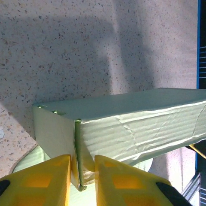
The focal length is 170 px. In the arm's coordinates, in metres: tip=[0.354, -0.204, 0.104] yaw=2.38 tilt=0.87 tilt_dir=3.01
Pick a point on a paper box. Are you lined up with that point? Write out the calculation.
Paper box: at (135, 128)
Spot straight below the gripper: (80, 163)
Offset right in the image ≈ 0.044 m
Offset up in the image ≈ 0.016 m
Image right, in the arm's axes = (cos(yaw), sin(yaw)) = (cos(2.38), sin(2.38)) = (-0.724, 0.690)
Image up, in the arm's axes = (-sin(yaw), cos(yaw)) = (-0.690, -0.724)
Move = offset right × image right + offset up × image up = 0.044 × (-0.724, 0.690) + 0.016 × (-0.690, -0.724) = (-0.043, 0.019) m
Target = tip + move = (0.354, -0.204) + (-0.043, 0.019) = (0.311, -0.185) m
Length of the move = √((-0.043)² + 0.019²) = 0.047 m
Lined up (within 0.02 m)? 0.047 ≥ 0.02, so no
